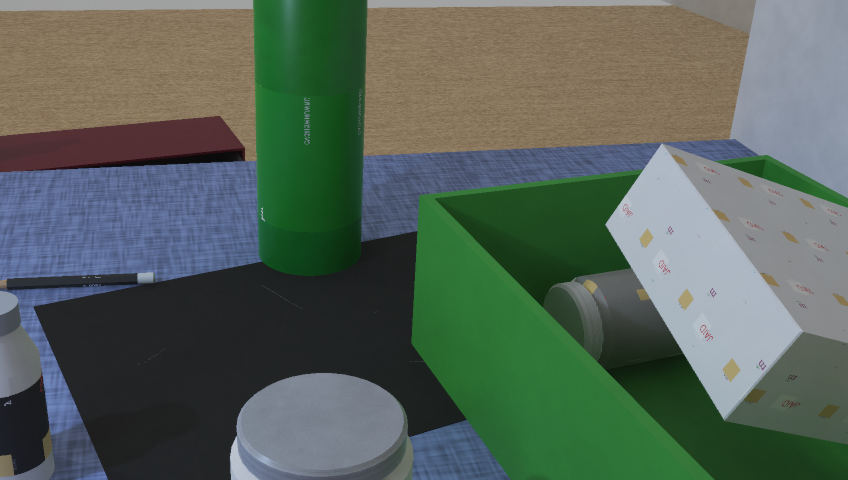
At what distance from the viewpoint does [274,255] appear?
845 mm

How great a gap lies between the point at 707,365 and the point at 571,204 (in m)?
0.239

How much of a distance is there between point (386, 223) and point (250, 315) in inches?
8.05

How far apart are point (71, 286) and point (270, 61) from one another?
23.8 centimetres

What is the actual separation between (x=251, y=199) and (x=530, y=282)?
332 millimetres

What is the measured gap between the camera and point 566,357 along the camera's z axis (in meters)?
0.537

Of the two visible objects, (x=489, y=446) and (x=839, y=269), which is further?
(x=489, y=446)

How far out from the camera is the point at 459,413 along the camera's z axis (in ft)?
2.234

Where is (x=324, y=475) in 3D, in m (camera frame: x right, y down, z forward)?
(-0.045, 0.105, 0.456)

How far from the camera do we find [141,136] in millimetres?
2281

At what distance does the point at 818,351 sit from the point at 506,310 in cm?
17.6

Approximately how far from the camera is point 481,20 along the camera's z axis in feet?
17.061

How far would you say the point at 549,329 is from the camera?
0.551 metres

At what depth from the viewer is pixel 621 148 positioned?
1158 mm

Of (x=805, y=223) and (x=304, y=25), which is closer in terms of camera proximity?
(x=805, y=223)

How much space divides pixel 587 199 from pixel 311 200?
0.219 m

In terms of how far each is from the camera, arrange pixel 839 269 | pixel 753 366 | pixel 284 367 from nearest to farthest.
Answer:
pixel 753 366 < pixel 839 269 < pixel 284 367

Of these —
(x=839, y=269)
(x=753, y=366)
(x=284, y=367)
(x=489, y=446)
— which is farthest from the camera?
(x=284, y=367)

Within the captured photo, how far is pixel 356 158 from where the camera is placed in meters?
0.824

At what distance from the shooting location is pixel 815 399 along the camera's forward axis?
52.2 cm

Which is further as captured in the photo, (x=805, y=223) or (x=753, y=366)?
(x=805, y=223)

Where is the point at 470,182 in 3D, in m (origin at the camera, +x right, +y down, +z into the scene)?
(0.048, -0.059, 1.045)

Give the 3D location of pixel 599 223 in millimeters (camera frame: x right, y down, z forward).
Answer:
(132, -12, 767)
